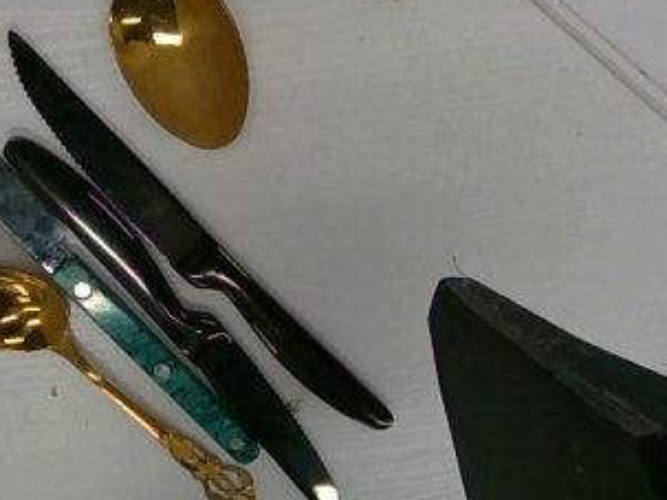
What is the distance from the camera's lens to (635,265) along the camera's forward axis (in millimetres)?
371

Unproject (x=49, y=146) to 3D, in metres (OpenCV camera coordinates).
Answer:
(-0.103, -0.037, 0.301)

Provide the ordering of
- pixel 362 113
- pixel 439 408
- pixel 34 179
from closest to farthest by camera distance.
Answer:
pixel 34 179, pixel 362 113, pixel 439 408

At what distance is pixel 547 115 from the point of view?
339mm

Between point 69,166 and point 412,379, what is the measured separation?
0.546ft

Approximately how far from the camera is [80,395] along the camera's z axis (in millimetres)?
340

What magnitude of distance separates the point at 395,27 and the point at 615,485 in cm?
24.6

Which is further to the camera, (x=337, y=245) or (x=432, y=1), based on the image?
(x=337, y=245)

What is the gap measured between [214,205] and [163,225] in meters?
0.02

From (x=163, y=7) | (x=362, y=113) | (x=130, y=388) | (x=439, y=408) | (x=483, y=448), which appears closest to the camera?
(x=483, y=448)

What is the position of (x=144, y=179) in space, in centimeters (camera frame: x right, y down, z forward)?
(-7.0, -2.6, 31.1)

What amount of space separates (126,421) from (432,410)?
12.8cm

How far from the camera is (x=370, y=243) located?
34.3cm

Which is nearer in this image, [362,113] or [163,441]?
[362,113]

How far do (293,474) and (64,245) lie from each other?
0.14m

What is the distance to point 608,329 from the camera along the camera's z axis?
1.247ft

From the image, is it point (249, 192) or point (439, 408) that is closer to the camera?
point (249, 192)

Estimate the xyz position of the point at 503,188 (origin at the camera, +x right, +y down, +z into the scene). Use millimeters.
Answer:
(64, -24, 346)

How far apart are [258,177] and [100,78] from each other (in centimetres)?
6.9

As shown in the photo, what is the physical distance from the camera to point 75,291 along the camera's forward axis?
1.041ft

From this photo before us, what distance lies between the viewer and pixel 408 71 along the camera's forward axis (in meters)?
0.32

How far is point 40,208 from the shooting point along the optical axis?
30.5 centimetres

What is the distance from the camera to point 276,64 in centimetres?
30.9
